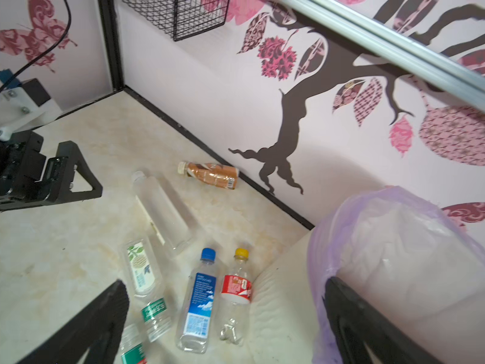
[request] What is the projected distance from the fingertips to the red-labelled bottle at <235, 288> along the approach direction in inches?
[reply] 7.6 inches
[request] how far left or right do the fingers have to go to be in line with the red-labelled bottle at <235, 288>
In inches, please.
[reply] 0.9 inches to the right
